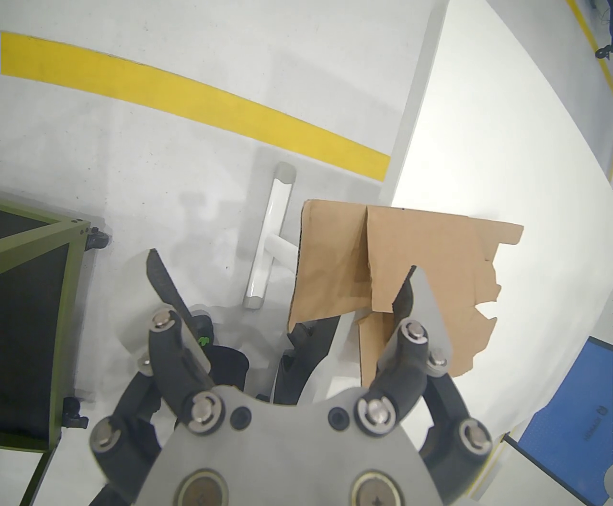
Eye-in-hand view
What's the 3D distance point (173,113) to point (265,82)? approx. 28.0 centimetres
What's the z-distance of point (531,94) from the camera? approx. 17.2 centimetres
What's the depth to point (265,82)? approx. 66.4 centimetres
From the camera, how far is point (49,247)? approx. 42.4 centimetres
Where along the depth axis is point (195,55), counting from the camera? approx. 58.8 centimetres
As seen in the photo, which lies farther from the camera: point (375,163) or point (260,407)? point (375,163)
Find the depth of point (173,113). approx. 60.8 centimetres
